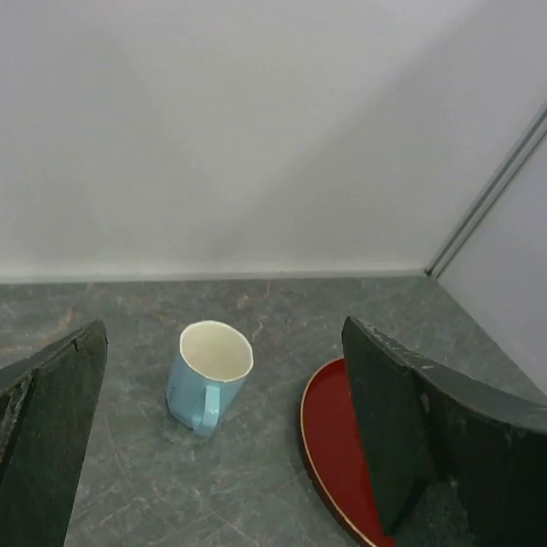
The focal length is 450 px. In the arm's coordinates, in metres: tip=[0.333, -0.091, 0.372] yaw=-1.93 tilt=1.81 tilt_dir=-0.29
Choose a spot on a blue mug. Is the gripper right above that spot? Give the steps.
Blue mug: pixel (214, 359)
Spot straight below the gripper: below the image
Gap right in the image ≈ 0.058 m
Gap up in the image ≈ 0.255 m
Image right, in the arm's axes = (cos(yaw), sin(yaw)) = (cos(-1.93), sin(-1.93)) = (-0.352, -0.936)
Image up, in the arm's axes = (-sin(yaw), cos(yaw)) = (0.936, -0.352)
Move = gap right × image right + gap up × image up = 0.058 × (-0.352, -0.936) + 0.255 × (0.936, -0.352) = (0.218, -0.144) m
Target = tip + move = (0.333, -0.091) + (0.218, -0.144) = (0.551, -0.235) m
Distance to move = √(0.218² + (-0.144)²) = 0.261 m
Lined up (within 0.02 m)? 0.261 ≥ 0.02, so no
